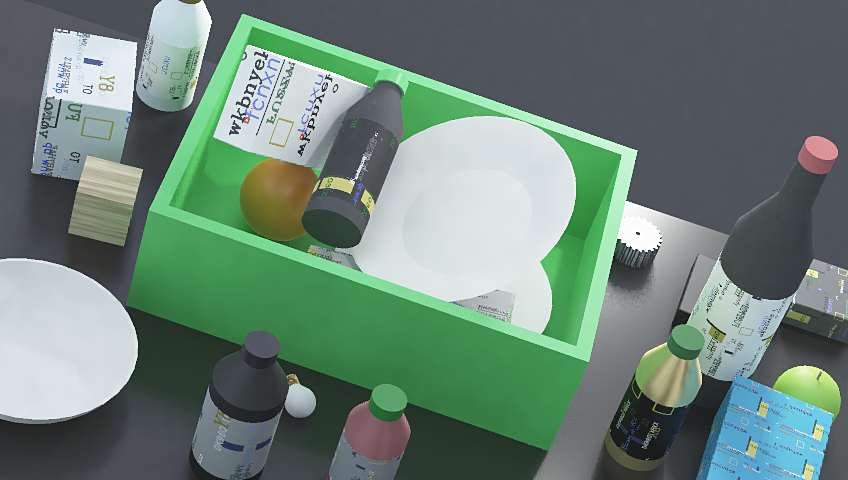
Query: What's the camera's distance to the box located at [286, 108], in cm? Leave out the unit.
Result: 200
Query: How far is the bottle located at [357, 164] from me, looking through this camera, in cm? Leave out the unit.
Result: 203
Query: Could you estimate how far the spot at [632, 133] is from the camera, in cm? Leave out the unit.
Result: 386
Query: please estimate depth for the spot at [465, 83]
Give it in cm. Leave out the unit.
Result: 384
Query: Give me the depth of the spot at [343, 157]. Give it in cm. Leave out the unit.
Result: 203
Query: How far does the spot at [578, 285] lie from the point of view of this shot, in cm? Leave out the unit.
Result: 216
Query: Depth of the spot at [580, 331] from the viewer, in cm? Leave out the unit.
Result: 199
